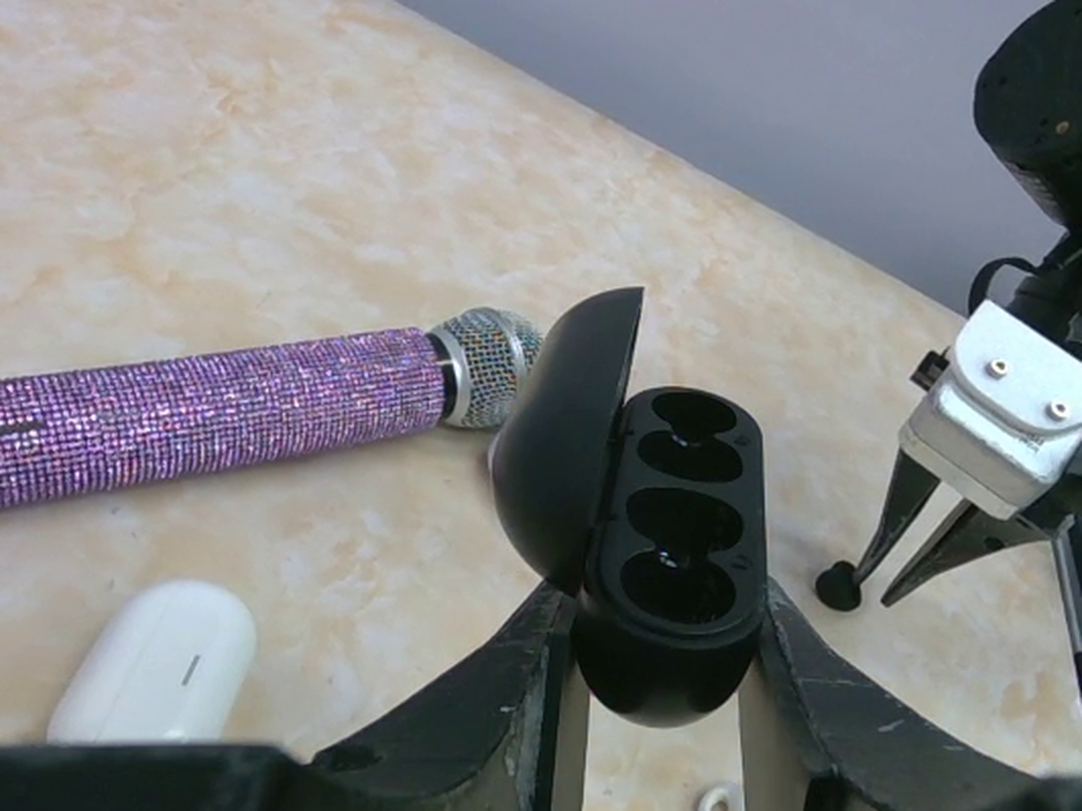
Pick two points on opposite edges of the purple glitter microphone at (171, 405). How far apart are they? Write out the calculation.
Physical span ≈ 3.7 cm
Edge pixels: (165, 362), (181, 475)
Span in the image = √((181 - 165)² + (475 - 362)²) = 114 px
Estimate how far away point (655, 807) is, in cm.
29.9
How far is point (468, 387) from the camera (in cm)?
34.7
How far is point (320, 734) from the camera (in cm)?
26.6
